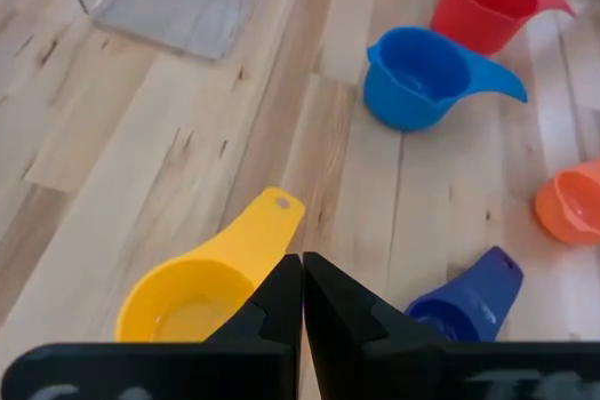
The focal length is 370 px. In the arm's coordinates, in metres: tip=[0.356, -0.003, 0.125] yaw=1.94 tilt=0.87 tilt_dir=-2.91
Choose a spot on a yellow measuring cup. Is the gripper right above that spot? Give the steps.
Yellow measuring cup: pixel (192, 292)
Spot straight below the gripper: (248, 343)
Gap right in the picture ≈ -0.036 m
Gap up in the picture ≈ 0.024 m
Picture right, in the arm's axes = (cos(yaw), sin(yaw)) = (cos(1.94), sin(1.94)) = (-0.361, 0.933)
Picture up, in the arm's axes = (-sin(yaw), cos(yaw)) = (-0.933, -0.361)
Move = gap right × picture right + gap up × picture up = -0.036 × (-0.361, 0.933) + 0.024 × (-0.933, -0.361) = (-0.009, -0.042) m
Target = tip + move = (0.356, -0.003) + (-0.009, -0.042) = (0.347, -0.045) m
Length of the move = √((-0.009)² + (-0.042)²) = 0.043 m
Lined up (within 0.02 m)? 0.043 ≥ 0.02, so no
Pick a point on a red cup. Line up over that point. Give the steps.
Red cup: pixel (480, 20)
Spot straight below the gripper: (248, 343)
Gap right in the picture ≈ 0.202 m
Gap up in the picture ≈ 0.277 m
Picture right, in the arm's axes = (cos(yaw), sin(yaw)) = (cos(1.94), sin(1.94)) = (-0.361, 0.933)
Picture up, in the arm's axes = (-sin(yaw), cos(yaw)) = (-0.933, -0.361)
Move = gap right × picture right + gap up × picture up = 0.202 × (-0.361, 0.933) + 0.277 × (-0.933, -0.361) = (-0.331, 0.088) m
Target = tip + move = (0.356, -0.003) + (-0.331, 0.088) = (0.025, 0.085) m
Length of the move = √((-0.331)² + 0.088²) = 0.342 m
Lined up to begin with (within 0.02 m)? 0.342 ≥ 0.02, so no
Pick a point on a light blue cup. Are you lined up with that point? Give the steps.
Light blue cup: pixel (426, 71)
Spot straight below the gripper: (248, 343)
Gap right in the picture ≈ 0.152 m
Gap up in the picture ≈ 0.229 m
Picture right, in the arm's axes = (cos(yaw), sin(yaw)) = (cos(1.94), sin(1.94)) = (-0.361, 0.933)
Picture up, in the arm's axes = (-sin(yaw), cos(yaw)) = (-0.933, -0.361)
Move = gap right × picture right + gap up × picture up = 0.152 × (-0.361, 0.933) + 0.229 × (-0.933, -0.361) = (-0.269, 0.059) m
Target = tip + move = (0.356, -0.003) + (-0.269, 0.059) = (0.087, 0.056) m
Length of the move = √((-0.269)² + 0.059²) = 0.275 m
Lined up (within 0.02 m)? 0.275 ≥ 0.02, so no
